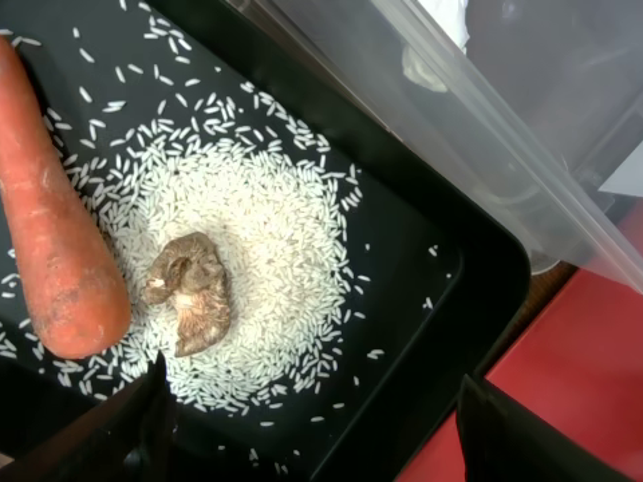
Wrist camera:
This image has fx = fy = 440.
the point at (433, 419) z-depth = 196 millimeters
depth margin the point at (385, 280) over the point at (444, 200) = 30 millimeters
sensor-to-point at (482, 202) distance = 225 millimeters
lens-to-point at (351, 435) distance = 230 millimeters
